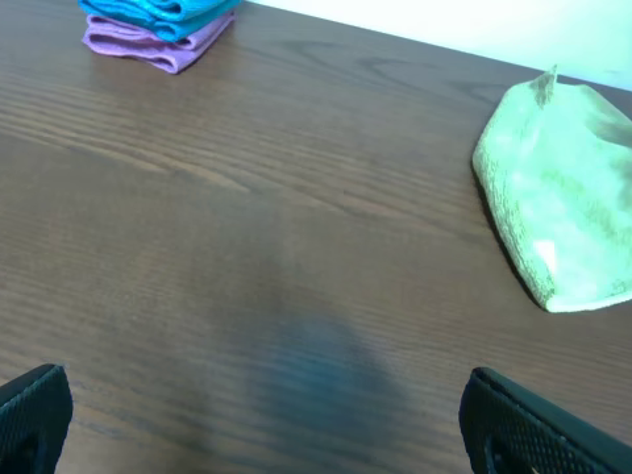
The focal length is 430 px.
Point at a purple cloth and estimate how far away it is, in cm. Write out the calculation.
Location: (115, 38)
Endpoints: (89, 46), (214, 41)
Size in the image = √((214 − 89)² + (46 − 41)²) = 125 px
Actual size ≈ 12.4 cm
Depth = focal length × actual size / size in the image = 430 × 12.4 / 125 = 42.7 cm
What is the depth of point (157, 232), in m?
0.281
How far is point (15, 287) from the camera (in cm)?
24.0
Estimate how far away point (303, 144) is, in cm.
37.0
